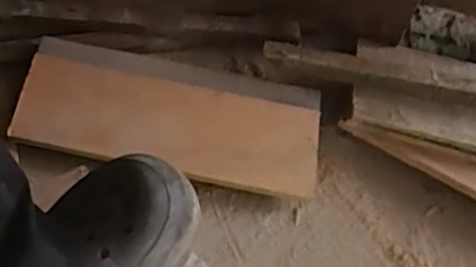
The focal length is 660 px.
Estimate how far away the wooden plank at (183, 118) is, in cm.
78.9
